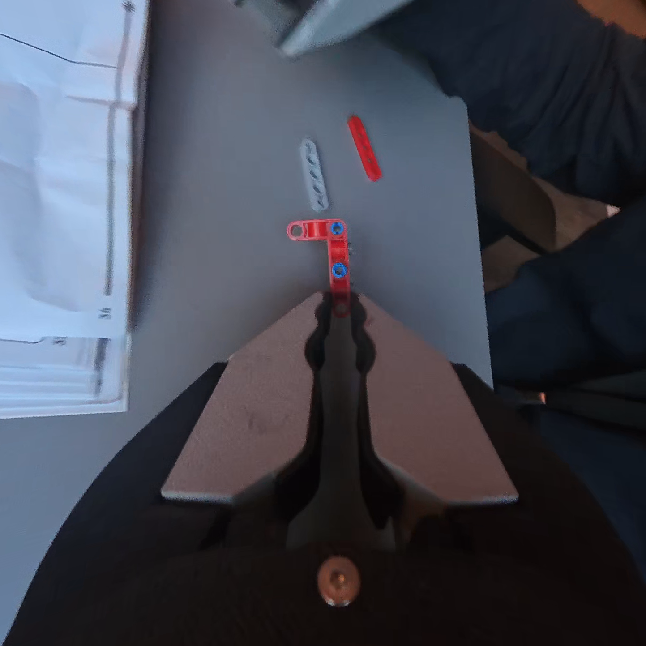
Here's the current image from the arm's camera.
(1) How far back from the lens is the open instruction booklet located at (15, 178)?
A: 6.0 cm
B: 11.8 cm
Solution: B
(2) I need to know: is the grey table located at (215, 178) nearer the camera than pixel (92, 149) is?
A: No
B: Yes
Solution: A
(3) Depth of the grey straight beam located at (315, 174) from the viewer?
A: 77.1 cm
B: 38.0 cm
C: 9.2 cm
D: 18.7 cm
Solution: D
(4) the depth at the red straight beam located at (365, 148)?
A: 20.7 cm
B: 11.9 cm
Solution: A
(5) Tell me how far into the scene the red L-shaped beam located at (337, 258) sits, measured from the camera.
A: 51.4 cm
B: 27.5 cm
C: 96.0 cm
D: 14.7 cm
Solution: D
